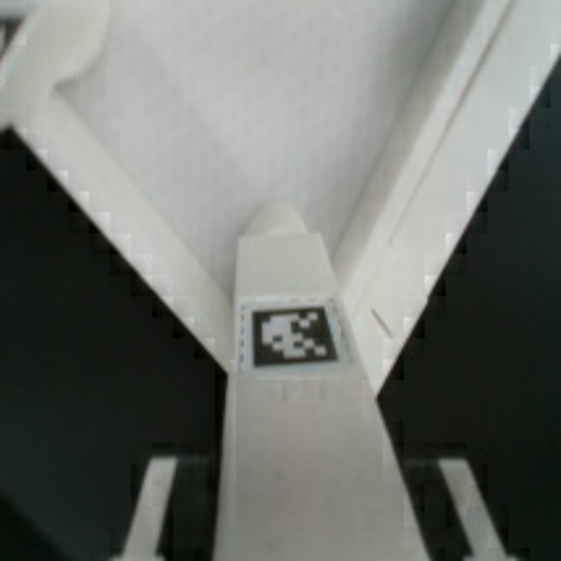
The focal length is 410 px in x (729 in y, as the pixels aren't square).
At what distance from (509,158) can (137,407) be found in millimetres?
183

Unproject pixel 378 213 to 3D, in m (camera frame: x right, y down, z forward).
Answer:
(0.038, -0.015, 0.161)

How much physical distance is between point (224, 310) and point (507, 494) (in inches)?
6.33

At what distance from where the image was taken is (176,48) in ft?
0.547

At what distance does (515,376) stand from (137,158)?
0.188 meters

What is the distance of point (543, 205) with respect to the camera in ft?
0.629

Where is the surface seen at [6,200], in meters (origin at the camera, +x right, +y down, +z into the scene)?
(-0.115, -0.019, 0.175)

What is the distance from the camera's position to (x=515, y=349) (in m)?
0.205

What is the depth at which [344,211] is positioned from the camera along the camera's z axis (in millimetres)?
184

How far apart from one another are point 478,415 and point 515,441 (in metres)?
0.023

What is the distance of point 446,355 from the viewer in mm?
202

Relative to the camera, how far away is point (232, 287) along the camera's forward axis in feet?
0.612

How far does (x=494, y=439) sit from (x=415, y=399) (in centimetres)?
4.5

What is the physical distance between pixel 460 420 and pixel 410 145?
0.311ft

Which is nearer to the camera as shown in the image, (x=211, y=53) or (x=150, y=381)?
(x=211, y=53)

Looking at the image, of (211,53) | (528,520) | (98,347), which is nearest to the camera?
(211,53)

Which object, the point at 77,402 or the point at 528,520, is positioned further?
the point at 528,520

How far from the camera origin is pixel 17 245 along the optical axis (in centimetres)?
17.9

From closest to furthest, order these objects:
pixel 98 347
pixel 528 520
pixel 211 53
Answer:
pixel 211 53, pixel 98 347, pixel 528 520

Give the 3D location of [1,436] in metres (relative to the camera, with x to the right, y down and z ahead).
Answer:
(-0.130, 0.041, 0.195)

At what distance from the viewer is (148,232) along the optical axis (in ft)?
0.526

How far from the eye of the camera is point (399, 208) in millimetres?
158
